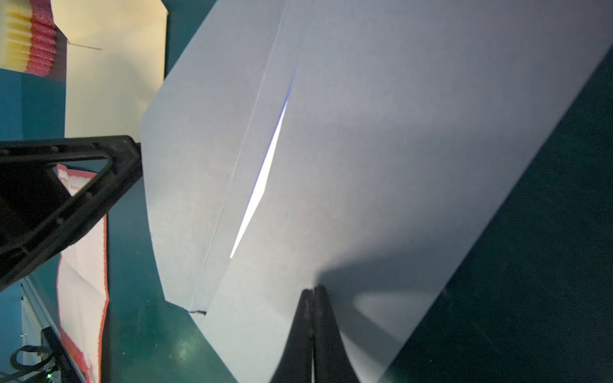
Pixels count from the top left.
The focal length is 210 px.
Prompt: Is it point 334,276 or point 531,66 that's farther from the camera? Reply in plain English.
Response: I'd go with point 334,276.

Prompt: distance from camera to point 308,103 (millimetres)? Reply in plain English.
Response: Its depth is about 94 mm.

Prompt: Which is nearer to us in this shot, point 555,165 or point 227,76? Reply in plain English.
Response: Point 555,165 is nearer the lens.

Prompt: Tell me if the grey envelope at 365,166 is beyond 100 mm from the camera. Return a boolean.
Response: False

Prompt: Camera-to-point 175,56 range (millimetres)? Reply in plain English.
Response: I'd say 143 mm.

